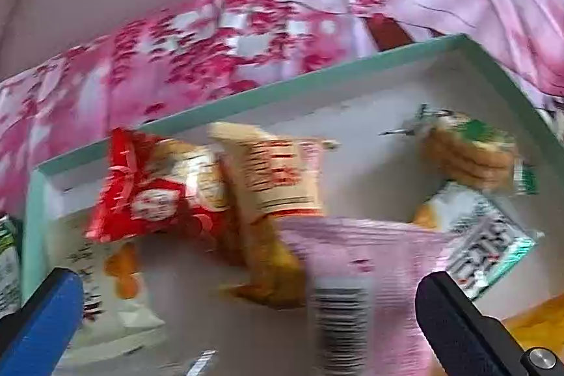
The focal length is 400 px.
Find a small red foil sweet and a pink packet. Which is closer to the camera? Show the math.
Small red foil sweet: pixel (161, 184), depth: about 17.8 cm
Pink packet: pixel (367, 269), depth: about 12.6 cm
Comparison: 12.6 < 17.8
Closer to the camera: pink packet
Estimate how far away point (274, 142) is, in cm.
19.0
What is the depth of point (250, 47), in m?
0.29
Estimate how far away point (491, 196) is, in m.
0.16
